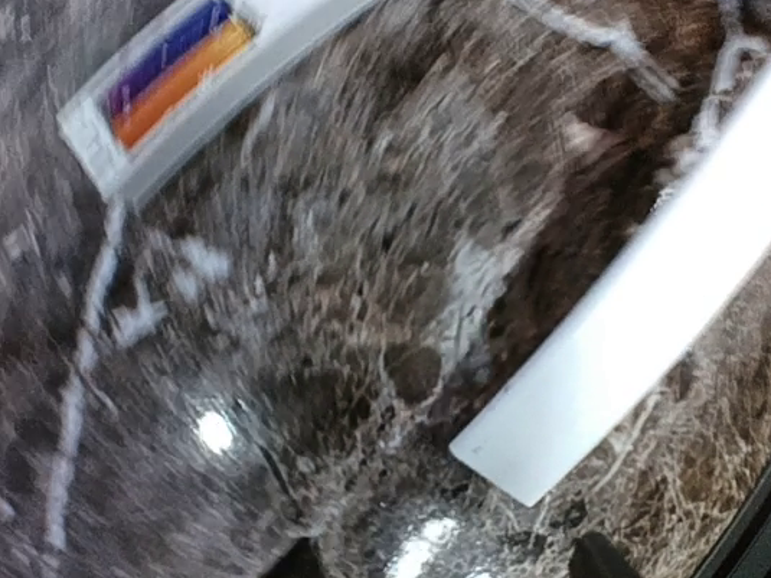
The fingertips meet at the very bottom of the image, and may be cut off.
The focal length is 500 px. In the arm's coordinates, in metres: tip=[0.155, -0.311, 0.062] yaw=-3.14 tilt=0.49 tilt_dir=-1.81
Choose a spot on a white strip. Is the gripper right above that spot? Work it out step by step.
White strip: pixel (701, 245)
Going straight down, the gripper lands at: (429, 494)
Error right in the picture ~ 0.058 m
Error up in the picture ~ 0.065 m
Picture right, in the arm's axes = (cos(yaw), sin(yaw)) = (cos(-3.14), sin(-3.14)) = (-1.000, -0.002)
Picture up, in the arm's axes = (-sin(yaw), cos(yaw)) = (0.002, -1.000)
Move = error right * picture right + error up * picture up = 0.058 * (-1.000, -0.002) + 0.065 * (0.002, -1.000) = (-0.058, -0.065) m
New position = tip + move = (0.155, -0.311) + (-0.058, -0.065) = (0.097, -0.376) m
Distance to move = sqrt((-0.058)**2 + (-0.065)**2) = 0.087 m
Lined up (within 0.02 m)? 0.087 >= 0.02, so no
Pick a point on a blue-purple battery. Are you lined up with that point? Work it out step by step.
Blue-purple battery: pixel (214, 13)
Going straight down, the gripper lands at: (429, 494)
Error right in the picture ~ -0.057 m
Error up in the picture ~ 0.130 m
Picture right, in the arm's axes = (cos(yaw), sin(yaw)) = (cos(-3.14), sin(-3.14)) = (-1.000, -0.002)
Picture up, in the arm's axes = (-sin(yaw), cos(yaw)) = (0.002, -1.000)
Move = error right * picture right + error up * picture up = -0.057 * (-1.000, -0.002) + 0.130 * (0.002, -1.000) = (0.057, -0.130) m
New position = tip + move = (0.155, -0.311) + (0.057, -0.130) = (0.212, -0.441) m
Distance to move = sqrt(0.057**2 + (-0.130)**2) = 0.142 m
Lined up (within 0.02 m)? 0.142 >= 0.02, so no
